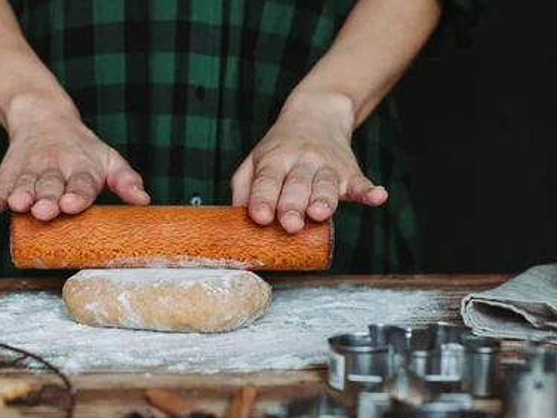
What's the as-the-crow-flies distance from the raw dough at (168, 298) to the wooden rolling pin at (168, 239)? about 7 centimeters
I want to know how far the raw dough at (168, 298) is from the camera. about 115 centimeters
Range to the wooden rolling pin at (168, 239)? about 120 centimeters
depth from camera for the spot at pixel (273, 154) about 126 centimeters
